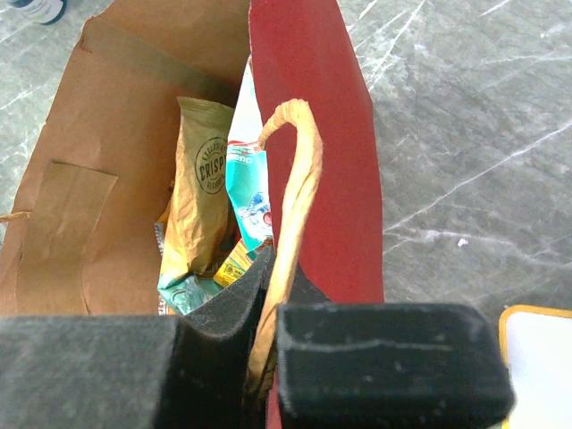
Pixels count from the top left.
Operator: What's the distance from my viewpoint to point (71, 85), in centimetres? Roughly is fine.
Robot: Looks like 22 centimetres.
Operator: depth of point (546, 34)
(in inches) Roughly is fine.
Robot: Its depth is about 14 inches.
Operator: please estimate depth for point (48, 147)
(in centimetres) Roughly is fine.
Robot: Around 23 centimetres.
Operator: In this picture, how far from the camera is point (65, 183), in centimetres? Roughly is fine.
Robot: The depth is 24 centimetres.
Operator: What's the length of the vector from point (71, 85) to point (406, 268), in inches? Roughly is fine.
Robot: Approximately 13 inches.
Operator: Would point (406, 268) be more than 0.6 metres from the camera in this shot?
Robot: no
